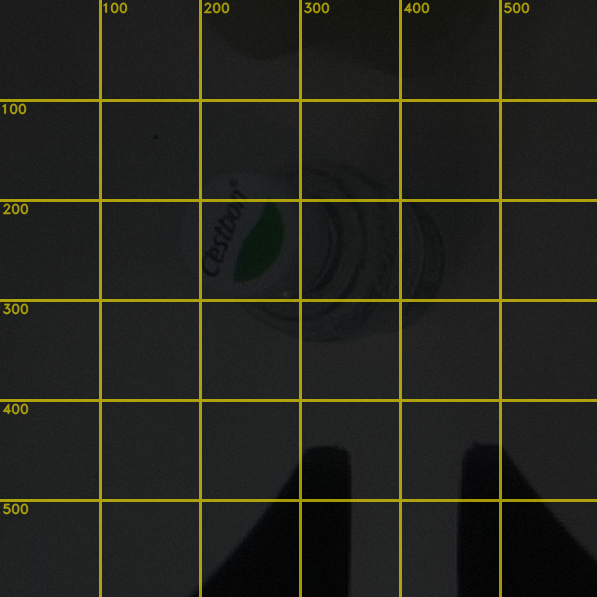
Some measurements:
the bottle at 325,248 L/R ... Left.
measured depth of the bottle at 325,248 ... 9 inches.
